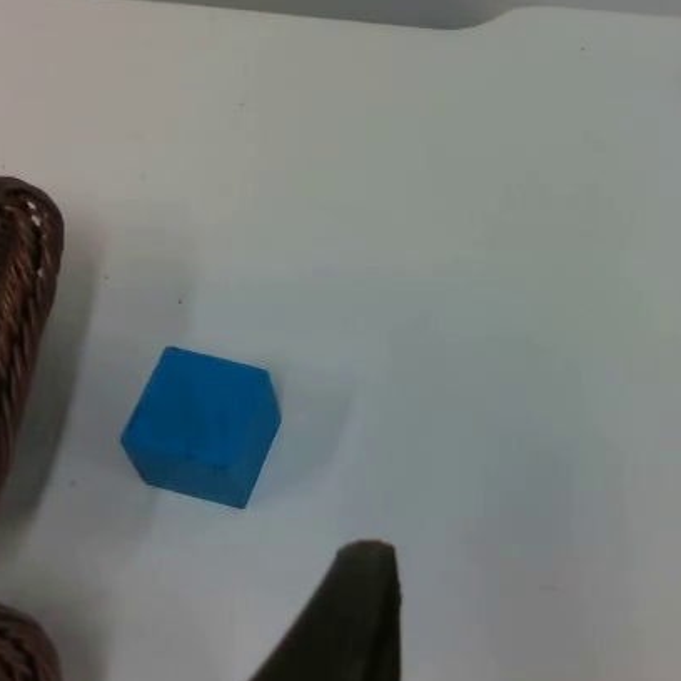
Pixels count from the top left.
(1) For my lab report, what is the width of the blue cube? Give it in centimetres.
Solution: Maybe 6.4 cm.
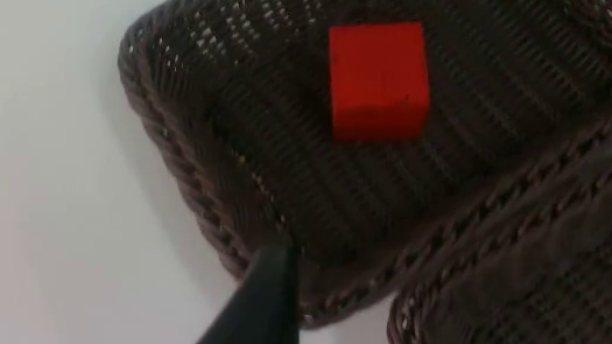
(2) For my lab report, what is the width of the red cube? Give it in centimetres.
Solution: Maybe 5.0 cm.
